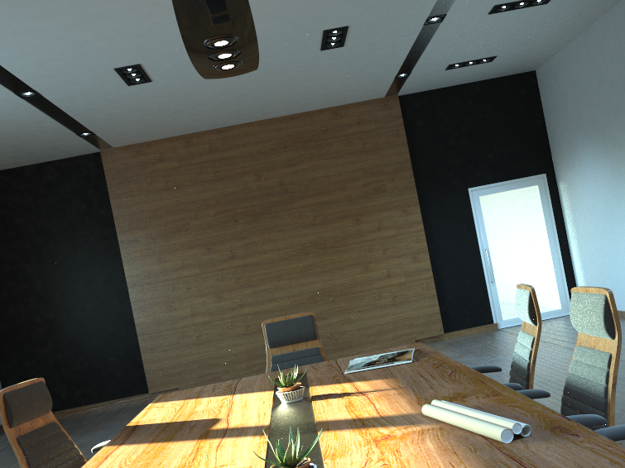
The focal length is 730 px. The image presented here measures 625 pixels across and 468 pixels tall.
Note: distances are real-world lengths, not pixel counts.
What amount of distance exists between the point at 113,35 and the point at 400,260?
572 centimetres

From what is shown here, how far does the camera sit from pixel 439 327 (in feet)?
35.4

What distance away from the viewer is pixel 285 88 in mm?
9350

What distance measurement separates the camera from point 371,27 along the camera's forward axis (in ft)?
24.9

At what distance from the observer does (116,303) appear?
35.3 ft

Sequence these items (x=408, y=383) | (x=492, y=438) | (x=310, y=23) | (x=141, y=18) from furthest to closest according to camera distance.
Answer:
1. (x=310, y=23)
2. (x=141, y=18)
3. (x=408, y=383)
4. (x=492, y=438)

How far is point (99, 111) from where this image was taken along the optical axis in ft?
28.5

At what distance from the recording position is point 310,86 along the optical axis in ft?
31.1

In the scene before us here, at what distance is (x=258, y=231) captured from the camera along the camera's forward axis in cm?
1078

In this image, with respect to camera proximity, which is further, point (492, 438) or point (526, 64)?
point (526, 64)

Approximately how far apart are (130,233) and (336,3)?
17.5 feet

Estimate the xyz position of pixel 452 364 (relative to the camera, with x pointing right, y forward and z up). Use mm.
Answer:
(726, 3762, -676)

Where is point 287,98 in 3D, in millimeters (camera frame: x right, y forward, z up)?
(-329, 9889, 1791)

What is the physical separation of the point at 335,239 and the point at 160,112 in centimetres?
315

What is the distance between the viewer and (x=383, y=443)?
2427mm

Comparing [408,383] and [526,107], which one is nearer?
[408,383]

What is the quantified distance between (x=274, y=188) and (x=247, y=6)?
7.65 m

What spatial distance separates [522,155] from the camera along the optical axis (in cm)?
1108

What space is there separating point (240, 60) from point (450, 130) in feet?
25.2

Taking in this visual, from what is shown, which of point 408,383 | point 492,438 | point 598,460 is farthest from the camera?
point 408,383

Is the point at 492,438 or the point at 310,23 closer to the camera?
the point at 492,438

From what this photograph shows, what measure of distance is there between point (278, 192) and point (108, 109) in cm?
295

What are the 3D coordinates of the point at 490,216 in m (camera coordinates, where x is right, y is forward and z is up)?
(2.68, 11.04, 0.26)
